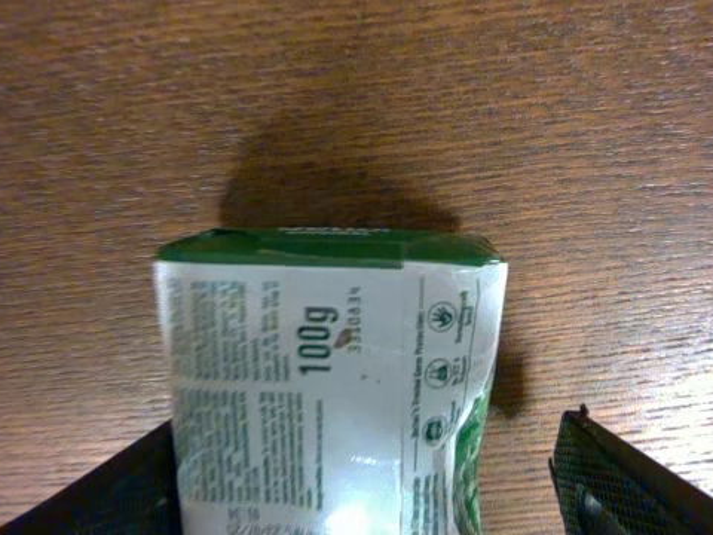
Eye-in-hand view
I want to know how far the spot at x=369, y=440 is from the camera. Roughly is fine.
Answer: 7 cm
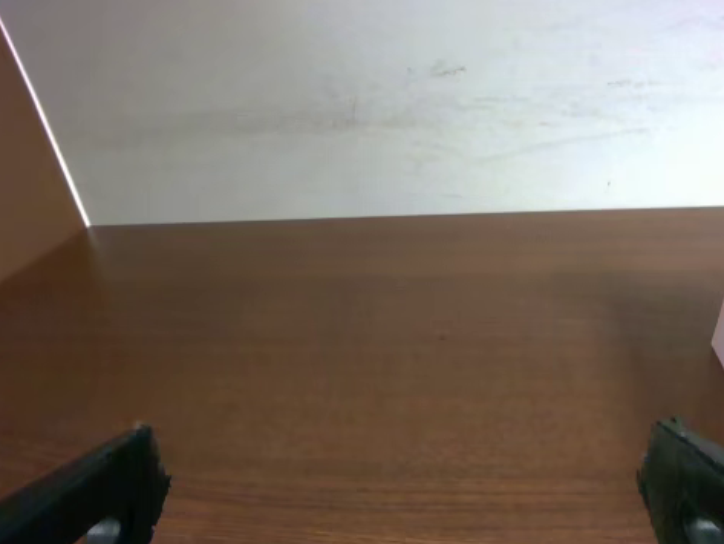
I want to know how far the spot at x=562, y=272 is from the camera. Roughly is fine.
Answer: 47 cm
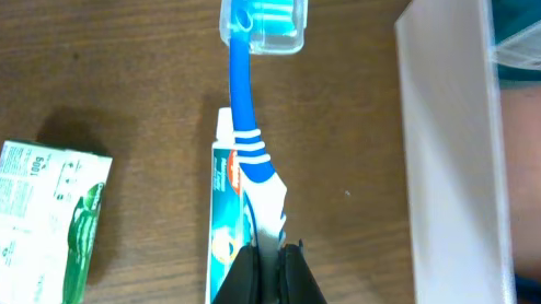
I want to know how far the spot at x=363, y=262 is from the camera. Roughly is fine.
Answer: 21 cm
